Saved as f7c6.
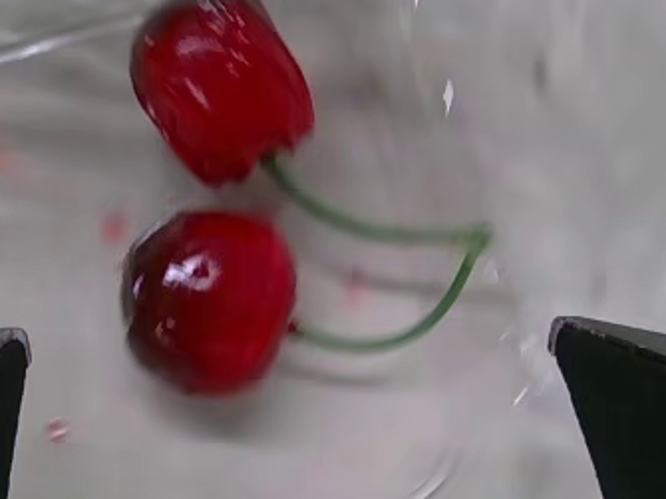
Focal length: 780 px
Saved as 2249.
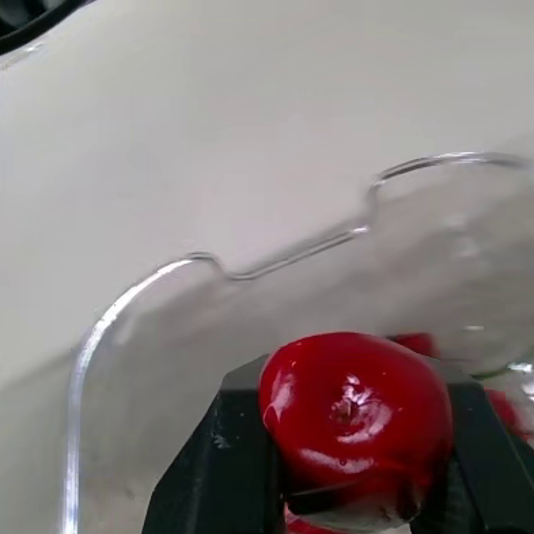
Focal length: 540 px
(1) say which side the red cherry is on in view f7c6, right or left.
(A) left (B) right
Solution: A
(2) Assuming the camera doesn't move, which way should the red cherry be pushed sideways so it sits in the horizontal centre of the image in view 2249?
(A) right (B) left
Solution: B
